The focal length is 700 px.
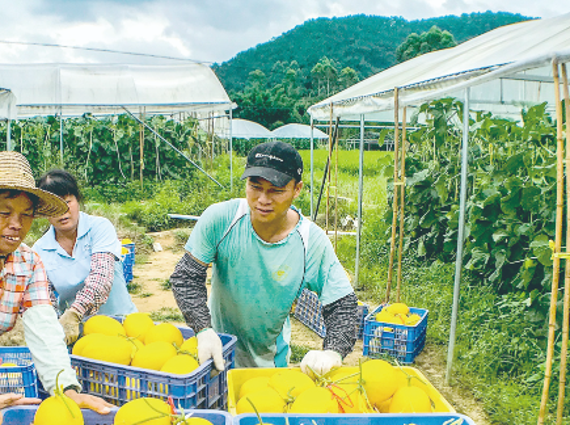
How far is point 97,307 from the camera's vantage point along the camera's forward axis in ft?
14.0

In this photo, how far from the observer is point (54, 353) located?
8.62 feet

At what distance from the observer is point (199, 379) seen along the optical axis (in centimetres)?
271

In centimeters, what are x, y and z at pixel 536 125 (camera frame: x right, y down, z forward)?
(245, -84, 748)

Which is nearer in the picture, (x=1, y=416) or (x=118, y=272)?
(x=1, y=416)

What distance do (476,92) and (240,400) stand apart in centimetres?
1442

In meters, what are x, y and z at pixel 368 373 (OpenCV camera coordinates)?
(0.30, 0.59, 2.61)

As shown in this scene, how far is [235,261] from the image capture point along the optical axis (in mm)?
3277

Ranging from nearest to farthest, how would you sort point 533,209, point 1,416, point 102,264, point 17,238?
point 1,416, point 17,238, point 102,264, point 533,209

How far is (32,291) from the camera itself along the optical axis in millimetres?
2850

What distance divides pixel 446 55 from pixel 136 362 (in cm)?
637

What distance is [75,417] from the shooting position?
2.12 metres

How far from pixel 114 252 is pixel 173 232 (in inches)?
378

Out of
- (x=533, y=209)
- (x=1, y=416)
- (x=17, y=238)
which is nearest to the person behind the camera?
(x=1, y=416)

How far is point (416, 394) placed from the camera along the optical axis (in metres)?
2.49

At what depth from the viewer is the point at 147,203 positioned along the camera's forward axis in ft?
53.4

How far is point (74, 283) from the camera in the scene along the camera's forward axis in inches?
175

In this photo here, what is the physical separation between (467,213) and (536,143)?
1086mm

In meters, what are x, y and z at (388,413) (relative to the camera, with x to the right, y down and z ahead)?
(0.34, 0.67, 2.36)

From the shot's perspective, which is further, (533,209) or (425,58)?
(425,58)

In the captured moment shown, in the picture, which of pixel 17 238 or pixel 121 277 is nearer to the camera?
pixel 17 238

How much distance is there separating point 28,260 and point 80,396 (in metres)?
0.80

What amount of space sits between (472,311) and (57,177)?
4.81 meters
